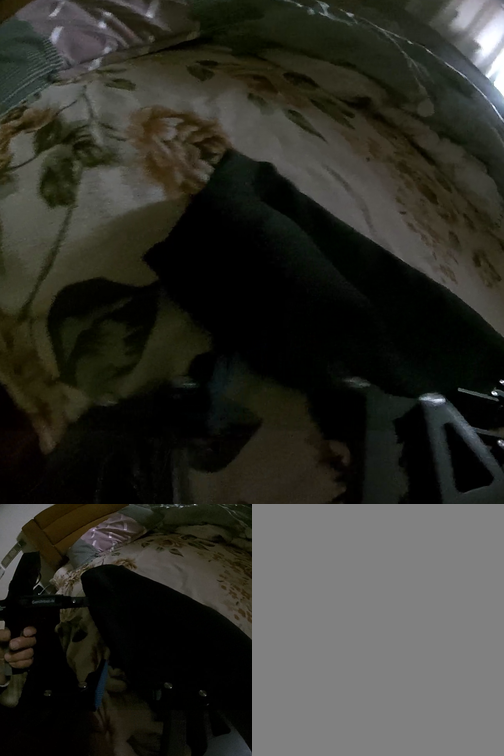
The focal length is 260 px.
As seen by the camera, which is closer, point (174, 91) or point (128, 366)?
point (128, 366)

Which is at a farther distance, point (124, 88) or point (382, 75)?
point (382, 75)

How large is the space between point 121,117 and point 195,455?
31.4cm

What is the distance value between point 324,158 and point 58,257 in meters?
0.313

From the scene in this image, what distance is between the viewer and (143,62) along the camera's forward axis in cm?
33.2

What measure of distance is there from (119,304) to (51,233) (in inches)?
3.17

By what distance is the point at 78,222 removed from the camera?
154mm

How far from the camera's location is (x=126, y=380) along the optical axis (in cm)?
12.1

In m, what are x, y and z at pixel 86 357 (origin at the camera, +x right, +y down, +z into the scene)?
(-0.100, 0.061, 0.121)

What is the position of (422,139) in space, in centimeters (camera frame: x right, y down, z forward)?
(40.9, -28.6, 48.5)

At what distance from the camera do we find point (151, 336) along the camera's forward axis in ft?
0.446

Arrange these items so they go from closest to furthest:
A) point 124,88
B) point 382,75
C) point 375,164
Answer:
point 124,88, point 375,164, point 382,75

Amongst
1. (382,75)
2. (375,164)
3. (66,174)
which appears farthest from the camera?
(382,75)

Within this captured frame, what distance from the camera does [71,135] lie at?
0.192 meters

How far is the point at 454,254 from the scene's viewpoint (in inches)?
12.87

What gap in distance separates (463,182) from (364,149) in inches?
14.14

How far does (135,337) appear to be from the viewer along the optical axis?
0.437 feet

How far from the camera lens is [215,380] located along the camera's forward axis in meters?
0.133

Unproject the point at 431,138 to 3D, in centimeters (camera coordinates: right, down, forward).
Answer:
(43.6, -29.1, 47.7)

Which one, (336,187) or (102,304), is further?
(336,187)

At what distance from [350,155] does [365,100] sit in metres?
0.243

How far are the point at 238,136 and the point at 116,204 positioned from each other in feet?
0.529

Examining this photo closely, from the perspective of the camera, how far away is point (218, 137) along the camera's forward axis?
25.7 centimetres
